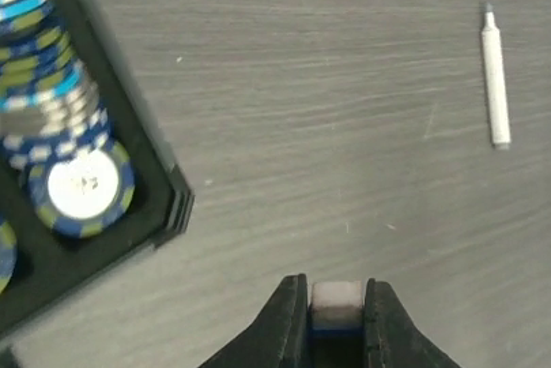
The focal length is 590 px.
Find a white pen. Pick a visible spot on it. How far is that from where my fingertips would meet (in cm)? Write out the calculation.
Where the fingertips would meet: pixel (333, 291), depth ≈ 14.9 cm
White pen: pixel (493, 47), depth ≈ 44.2 cm
Ahead = object depth - fingertip depth = 44.2 - 14.9 = 29.3 cm
Right of the fingertips ≈ 11.6 cm
Down from the fingertips ≈ -14.8 cm
Total distance = √(ahead² + right² + down²) = √(29.3² + 11.6² + (-14.8)²) = 34.8 cm
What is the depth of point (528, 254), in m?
0.53
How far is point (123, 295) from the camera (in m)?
0.29
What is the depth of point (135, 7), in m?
0.28
